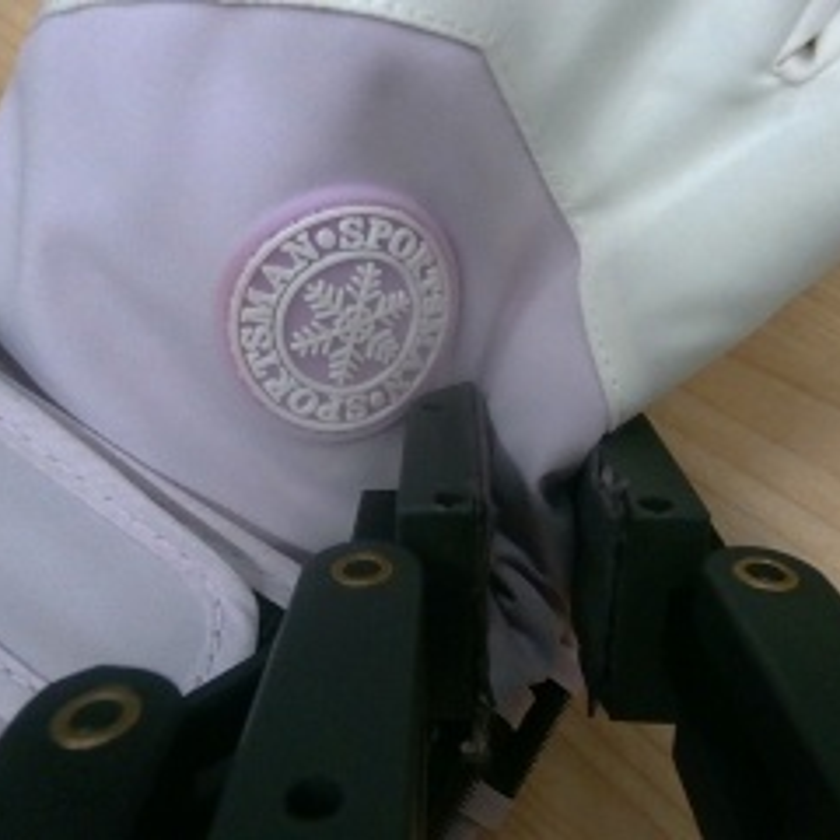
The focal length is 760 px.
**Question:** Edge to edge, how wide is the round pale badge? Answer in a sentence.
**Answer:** For the round pale badge, the width is 2.4 centimetres.

